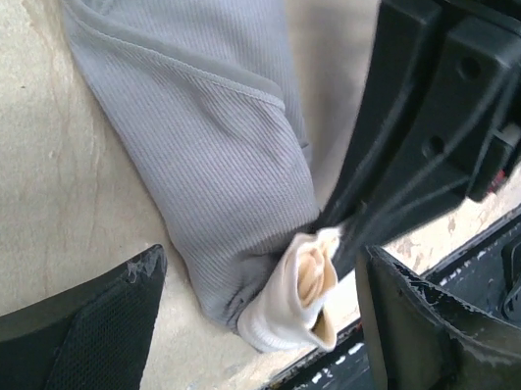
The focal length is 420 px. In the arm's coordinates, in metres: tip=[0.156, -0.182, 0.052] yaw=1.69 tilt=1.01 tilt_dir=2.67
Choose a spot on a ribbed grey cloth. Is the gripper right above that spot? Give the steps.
Ribbed grey cloth: pixel (174, 8)
Where the gripper would land: (221, 242)
Error right in the image ≈ -0.016 m
Error up in the image ≈ 0.092 m
Image right, in the arm's axes = (cos(yaw), sin(yaw)) = (cos(1.69), sin(1.69)) = (-0.119, 0.993)
Image up, in the arm's axes = (-sin(yaw), cos(yaw)) = (-0.993, -0.119)
Move = error right · image right + error up · image up = -0.016 · (-0.119, 0.993) + 0.092 · (-0.993, -0.119) = (-0.089, -0.027) m
Target = tip + move = (0.156, -0.182) + (-0.089, -0.027) = (0.067, -0.209) m
Distance to move = √((-0.089)² + (-0.027)²) = 0.093 m
Lined up (within 0.02 m)? 0.093 ≥ 0.02, so no
